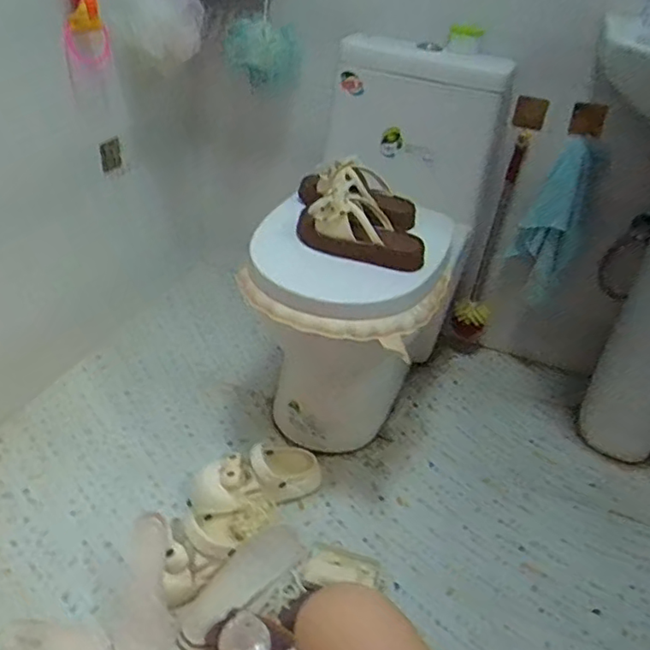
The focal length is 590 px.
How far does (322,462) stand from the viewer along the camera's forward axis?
113.5 centimetres

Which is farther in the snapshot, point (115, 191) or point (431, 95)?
point (115, 191)

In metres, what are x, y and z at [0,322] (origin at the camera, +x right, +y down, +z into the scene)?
(-0.680, -0.004, 1.227)

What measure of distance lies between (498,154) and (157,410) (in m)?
0.91

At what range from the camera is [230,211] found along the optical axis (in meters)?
1.48

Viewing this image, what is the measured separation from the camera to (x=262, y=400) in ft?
4.20

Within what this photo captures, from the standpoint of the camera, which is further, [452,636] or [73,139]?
[73,139]

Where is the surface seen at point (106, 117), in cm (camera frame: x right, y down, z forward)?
(-44.6, -42.3, 119.6)

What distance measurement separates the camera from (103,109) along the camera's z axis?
1180 millimetres

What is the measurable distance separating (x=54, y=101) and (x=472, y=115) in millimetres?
824

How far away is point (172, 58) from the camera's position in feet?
3.83

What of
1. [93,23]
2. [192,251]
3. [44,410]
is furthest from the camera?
[192,251]

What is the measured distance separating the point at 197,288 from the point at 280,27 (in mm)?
641

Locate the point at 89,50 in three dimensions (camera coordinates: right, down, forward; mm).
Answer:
(-440, -511, 1093)

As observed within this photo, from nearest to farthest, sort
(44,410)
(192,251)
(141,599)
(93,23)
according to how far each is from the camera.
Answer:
(141,599) → (93,23) → (44,410) → (192,251)

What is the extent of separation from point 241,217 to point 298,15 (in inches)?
19.00

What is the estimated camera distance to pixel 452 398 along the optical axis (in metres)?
1.34

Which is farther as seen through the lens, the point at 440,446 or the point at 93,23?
the point at 440,446

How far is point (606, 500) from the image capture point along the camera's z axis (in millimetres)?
1167

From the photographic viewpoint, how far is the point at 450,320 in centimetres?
144.4

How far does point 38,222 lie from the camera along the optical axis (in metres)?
1.24

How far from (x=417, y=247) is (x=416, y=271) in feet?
0.14

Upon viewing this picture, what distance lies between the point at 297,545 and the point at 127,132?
2.996 ft
